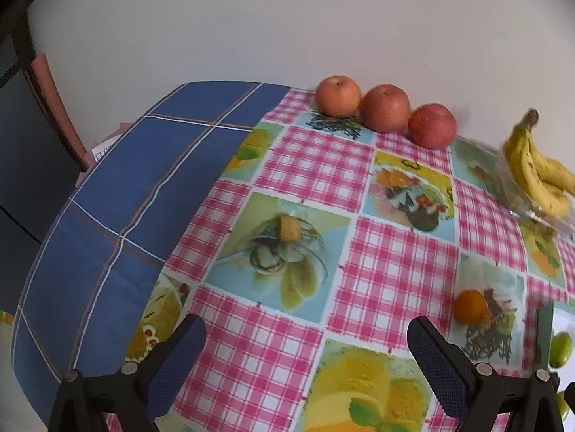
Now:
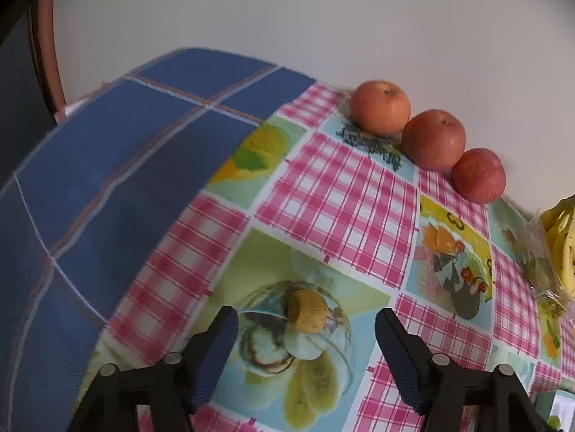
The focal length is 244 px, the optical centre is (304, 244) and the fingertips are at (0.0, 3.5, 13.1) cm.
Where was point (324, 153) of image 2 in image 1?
[297, 138]
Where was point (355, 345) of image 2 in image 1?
[327, 250]
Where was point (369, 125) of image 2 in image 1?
[331, 112]
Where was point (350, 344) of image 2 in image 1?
[322, 250]
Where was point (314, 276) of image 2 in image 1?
[294, 212]
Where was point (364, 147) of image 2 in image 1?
[328, 128]
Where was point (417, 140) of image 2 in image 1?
[368, 112]
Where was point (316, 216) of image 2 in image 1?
[294, 178]
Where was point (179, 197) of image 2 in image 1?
[205, 184]
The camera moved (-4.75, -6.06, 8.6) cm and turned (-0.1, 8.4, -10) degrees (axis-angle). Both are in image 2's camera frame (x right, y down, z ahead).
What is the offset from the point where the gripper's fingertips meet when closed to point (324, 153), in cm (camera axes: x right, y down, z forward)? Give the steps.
Match in image 1: (297, 138)
Lens distortion: small
Without the rotation = (297, 138) rotated by (0.1, -8.4, 10) degrees = (280, 134)
Disparity in x = 280 − 324 = -44 px
Pixels from centre = 280 − 304 = -24 px
Depth = (focal length × move right − pixels from centre × move ahead) ÷ disparity = (244 × (-4.75) − (-24) × 8.6) ÷ (-44) = (-1159 − (-206.4)) ÷ (-44) = -952.6 ÷ (-44) = 21.7 cm
Right of the camera ≈ 1.9 cm
Down from the camera ≈ -8.6 cm
From the fingertips = (right, down, depth) − fingertips = (1.9, -8.6, 21.7) − (0.0, 3.5, 13.1) = (1.9, -12.1, 8.6) cm
Would closing now pinch that exact spot? no
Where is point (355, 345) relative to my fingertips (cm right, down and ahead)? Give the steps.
Match in image 1: (327, 250)
Lens distortion: too large to triangulate
Depth by eye ≈ 14.8 cm
Right of the camera ≈ 3.4 cm
Down from the camera ≈ 6.6 cm
From the fingertips = (right, down, depth) − fingertips = (3.4, 6.6, 14.8) − (0.0, 3.5, 13.1) = (3.4, 3.1, 1.7) cm
Would closing now pinch that exact spot? no
